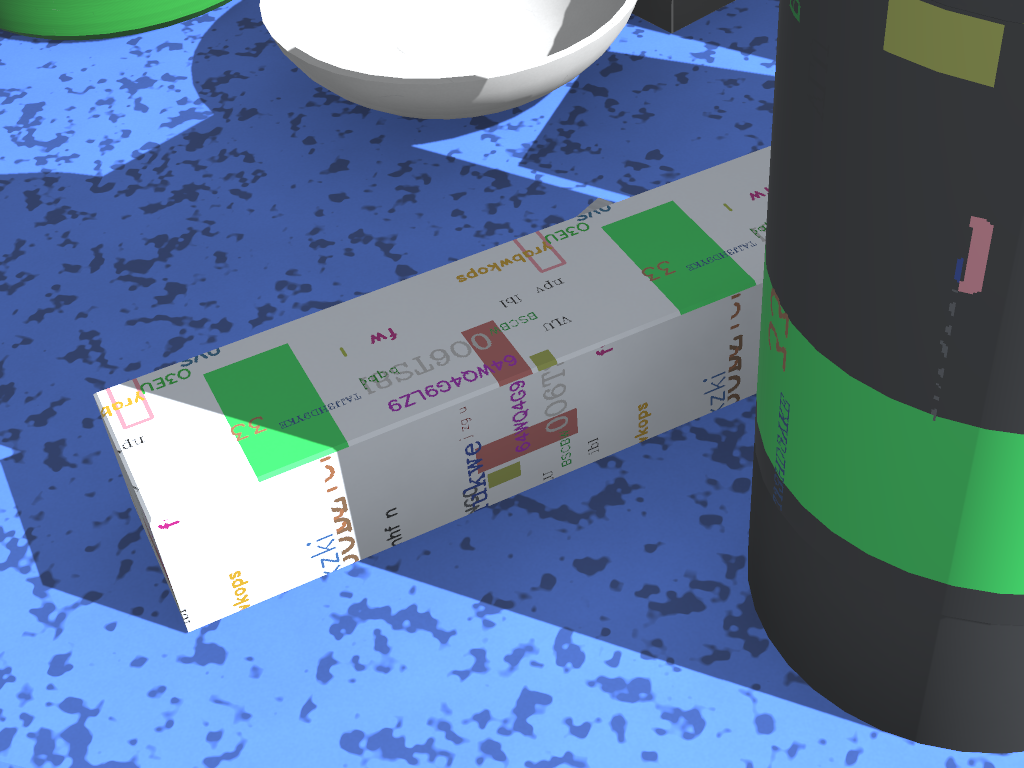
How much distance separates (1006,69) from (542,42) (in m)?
0.304

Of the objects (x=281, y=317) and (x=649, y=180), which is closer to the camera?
(x=281, y=317)

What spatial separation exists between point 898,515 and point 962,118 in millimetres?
79

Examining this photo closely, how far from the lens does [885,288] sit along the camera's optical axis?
0.221 meters

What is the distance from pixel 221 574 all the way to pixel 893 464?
0.144m

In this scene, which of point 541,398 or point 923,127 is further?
point 541,398

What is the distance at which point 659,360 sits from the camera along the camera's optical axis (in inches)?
13.18

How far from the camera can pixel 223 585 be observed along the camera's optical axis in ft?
1.030

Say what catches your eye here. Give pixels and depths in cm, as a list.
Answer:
- box [444,390]: 31.5 cm

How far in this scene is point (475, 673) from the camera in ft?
1.003

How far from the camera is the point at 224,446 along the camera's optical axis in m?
0.308

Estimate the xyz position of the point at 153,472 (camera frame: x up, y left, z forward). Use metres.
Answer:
(-0.018, 0.073, 0.304)

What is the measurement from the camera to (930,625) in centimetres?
26.3

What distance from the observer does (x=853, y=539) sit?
0.854 feet

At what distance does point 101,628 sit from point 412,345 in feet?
0.299

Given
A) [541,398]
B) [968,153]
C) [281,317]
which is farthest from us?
[281,317]

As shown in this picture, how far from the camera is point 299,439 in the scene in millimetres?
308

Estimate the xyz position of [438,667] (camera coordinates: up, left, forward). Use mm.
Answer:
(-59, 15, 308)
